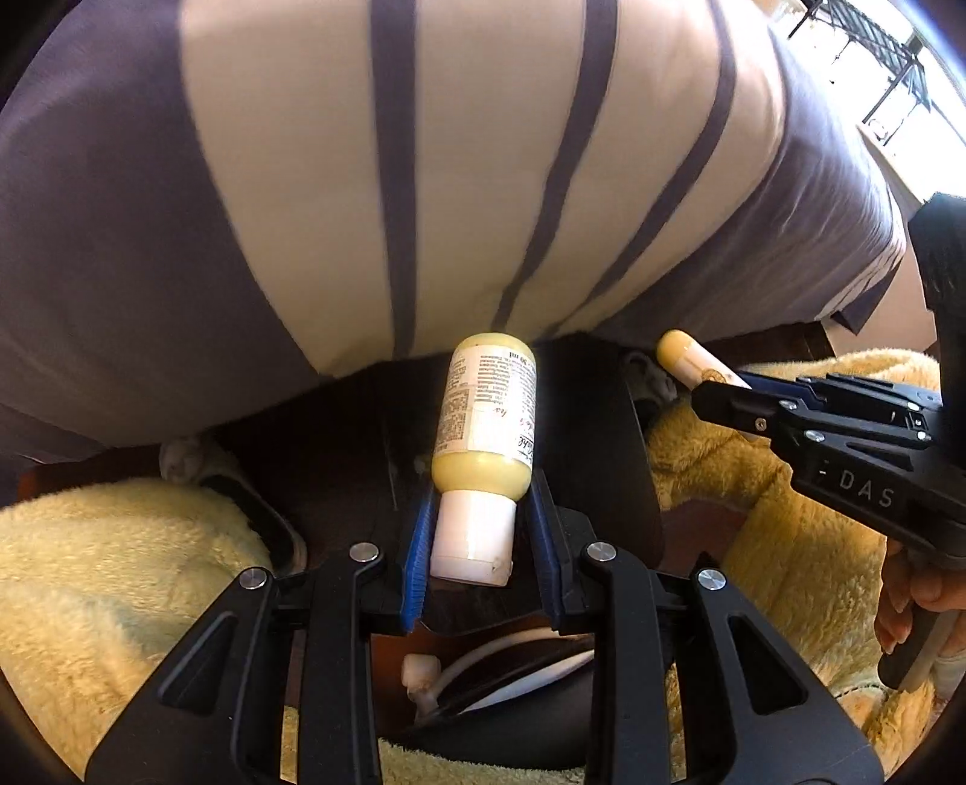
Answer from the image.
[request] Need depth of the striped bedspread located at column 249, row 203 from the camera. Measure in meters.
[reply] around 0.073 meters
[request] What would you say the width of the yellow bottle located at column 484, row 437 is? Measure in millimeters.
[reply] around 29 millimeters
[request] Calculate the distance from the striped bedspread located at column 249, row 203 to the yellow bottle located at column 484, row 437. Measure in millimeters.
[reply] around 92 millimeters
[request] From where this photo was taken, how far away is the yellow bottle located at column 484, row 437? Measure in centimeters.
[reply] around 10.6 centimeters
